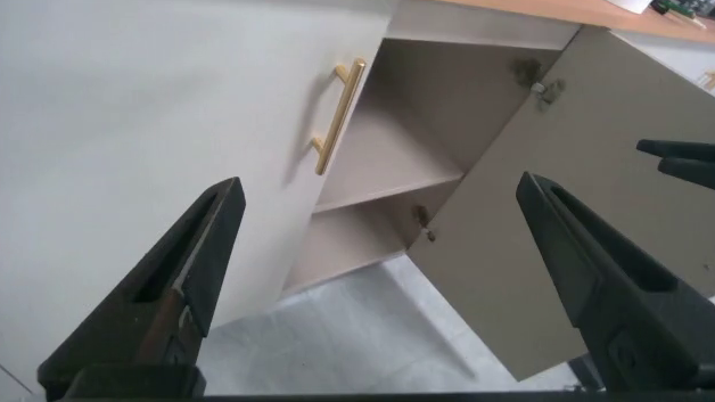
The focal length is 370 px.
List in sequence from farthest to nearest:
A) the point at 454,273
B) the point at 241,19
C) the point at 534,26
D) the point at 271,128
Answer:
the point at 454,273, the point at 534,26, the point at 271,128, the point at 241,19

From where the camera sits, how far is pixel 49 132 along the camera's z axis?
24.0 centimetres

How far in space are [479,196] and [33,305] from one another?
715 mm

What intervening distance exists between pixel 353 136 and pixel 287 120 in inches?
15.87

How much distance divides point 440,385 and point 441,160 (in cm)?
55.2

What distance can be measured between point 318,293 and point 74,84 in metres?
0.787

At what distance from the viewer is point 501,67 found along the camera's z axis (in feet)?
2.216

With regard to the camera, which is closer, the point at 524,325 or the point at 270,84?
the point at 270,84

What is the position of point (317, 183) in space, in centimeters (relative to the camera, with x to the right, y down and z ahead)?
(-5.3, -2.3, 48.9)

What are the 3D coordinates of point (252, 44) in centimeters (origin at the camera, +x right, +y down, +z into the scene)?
(-7.7, -11.3, 26.9)

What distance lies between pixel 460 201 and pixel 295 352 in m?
0.499

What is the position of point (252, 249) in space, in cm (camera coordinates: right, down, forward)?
(-15.3, 7.1, 53.7)

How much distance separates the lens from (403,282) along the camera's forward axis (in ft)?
3.494

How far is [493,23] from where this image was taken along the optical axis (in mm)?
421

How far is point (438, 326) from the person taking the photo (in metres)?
1.012

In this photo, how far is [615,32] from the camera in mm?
542

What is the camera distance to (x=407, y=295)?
1041 millimetres

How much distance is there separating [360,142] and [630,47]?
449 mm

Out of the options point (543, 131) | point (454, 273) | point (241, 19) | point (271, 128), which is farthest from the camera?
point (454, 273)

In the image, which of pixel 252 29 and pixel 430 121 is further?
pixel 430 121

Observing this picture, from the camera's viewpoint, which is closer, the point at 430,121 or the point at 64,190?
the point at 64,190

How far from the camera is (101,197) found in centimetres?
30.8

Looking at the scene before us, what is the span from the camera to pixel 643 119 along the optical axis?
535 mm
